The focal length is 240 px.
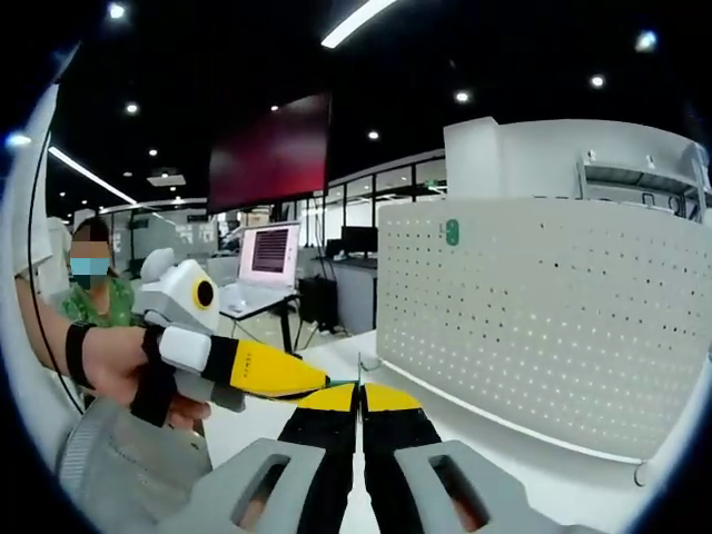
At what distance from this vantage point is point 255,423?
1.041 feet

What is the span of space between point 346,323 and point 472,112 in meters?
3.16

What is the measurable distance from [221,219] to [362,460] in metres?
5.86

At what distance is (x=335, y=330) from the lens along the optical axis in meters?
2.65

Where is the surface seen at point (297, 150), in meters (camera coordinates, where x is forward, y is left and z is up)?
(0.604, 0.182, 0.365)

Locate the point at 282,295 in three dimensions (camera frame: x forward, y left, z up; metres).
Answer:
(0.745, 0.255, -0.066)

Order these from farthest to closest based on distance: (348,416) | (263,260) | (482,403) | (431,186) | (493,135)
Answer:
(431,186) → (493,135) → (263,260) → (482,403) → (348,416)

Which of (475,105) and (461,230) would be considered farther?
(475,105)

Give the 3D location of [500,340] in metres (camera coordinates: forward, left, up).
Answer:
(0.313, -0.221, -0.103)

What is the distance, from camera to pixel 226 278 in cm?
360.5

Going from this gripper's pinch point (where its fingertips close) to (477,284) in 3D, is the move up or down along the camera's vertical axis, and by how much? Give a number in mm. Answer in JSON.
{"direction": "up", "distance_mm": 41}

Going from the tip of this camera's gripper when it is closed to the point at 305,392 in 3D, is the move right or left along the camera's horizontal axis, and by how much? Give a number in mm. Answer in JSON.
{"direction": "left", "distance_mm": 39}

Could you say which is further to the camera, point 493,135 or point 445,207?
point 493,135

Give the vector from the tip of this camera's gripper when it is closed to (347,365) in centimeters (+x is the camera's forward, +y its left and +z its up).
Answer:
(41.4, 4.0, -16.3)

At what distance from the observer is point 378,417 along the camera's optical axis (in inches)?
2.90

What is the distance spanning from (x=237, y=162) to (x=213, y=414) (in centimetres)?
78.7

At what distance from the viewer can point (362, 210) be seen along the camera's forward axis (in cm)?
495.9

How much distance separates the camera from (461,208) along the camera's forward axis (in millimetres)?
350

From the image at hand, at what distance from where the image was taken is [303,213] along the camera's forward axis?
21.006 ft

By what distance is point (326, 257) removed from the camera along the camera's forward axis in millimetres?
2976

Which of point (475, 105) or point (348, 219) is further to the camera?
point (348, 219)

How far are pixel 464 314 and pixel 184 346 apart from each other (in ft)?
1.26

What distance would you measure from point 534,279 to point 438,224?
7.52 inches

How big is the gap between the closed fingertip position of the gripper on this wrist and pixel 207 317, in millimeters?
152

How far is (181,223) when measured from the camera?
14.770 feet

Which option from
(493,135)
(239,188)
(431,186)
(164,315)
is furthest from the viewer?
(431,186)

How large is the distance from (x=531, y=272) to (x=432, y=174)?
3825mm
